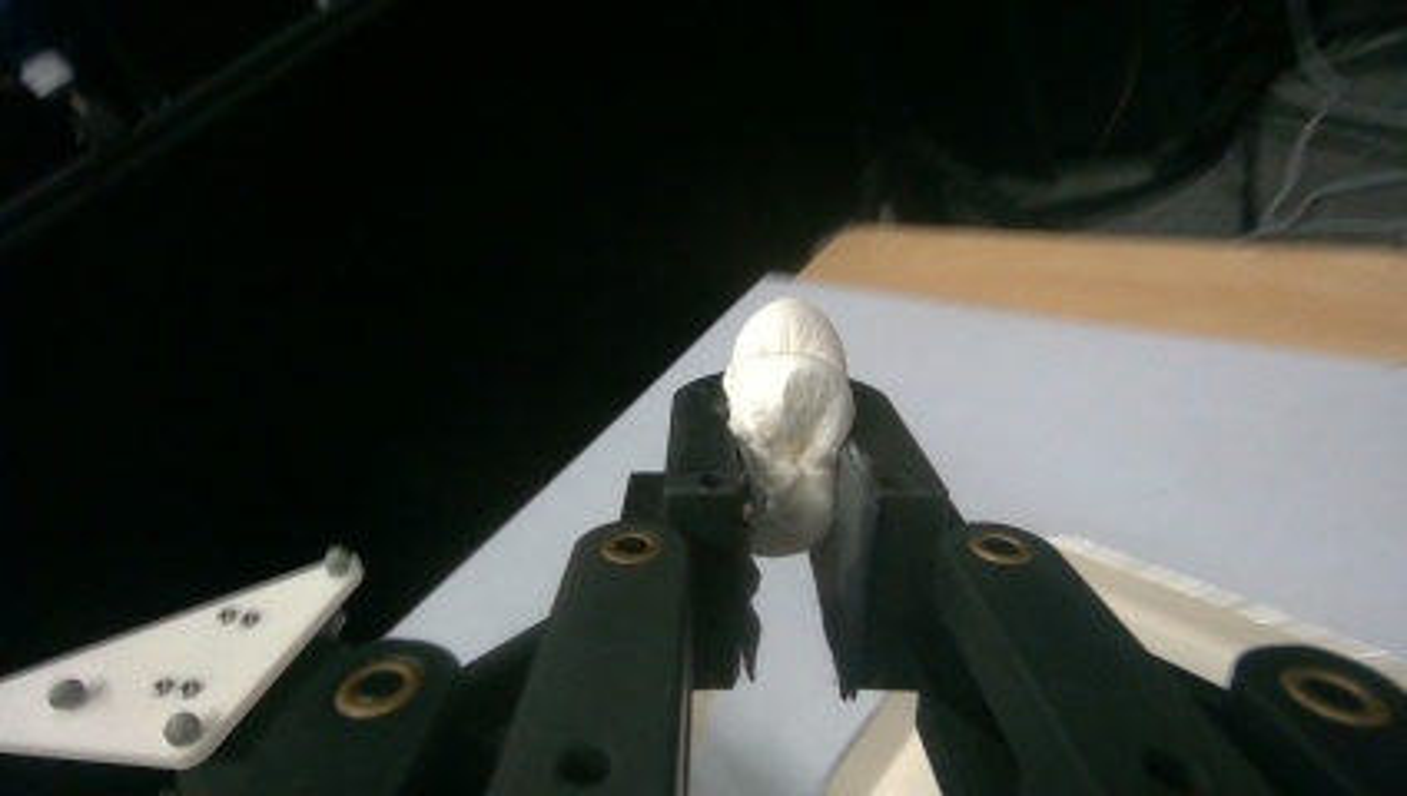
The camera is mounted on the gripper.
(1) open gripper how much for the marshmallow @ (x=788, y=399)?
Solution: 1.6 centimeters
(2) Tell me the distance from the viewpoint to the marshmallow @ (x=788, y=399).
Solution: 9.1 centimeters
